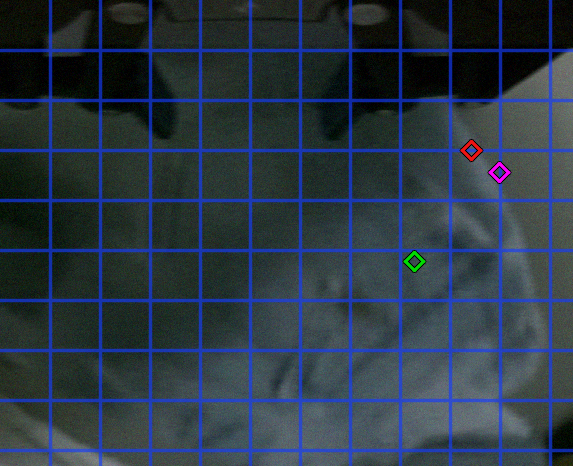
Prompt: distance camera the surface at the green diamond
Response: 21.1 cm

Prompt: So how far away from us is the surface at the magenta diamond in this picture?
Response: 21.0 cm

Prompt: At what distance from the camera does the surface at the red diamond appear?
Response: 18.4 cm

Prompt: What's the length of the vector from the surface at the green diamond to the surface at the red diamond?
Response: 6.7 cm

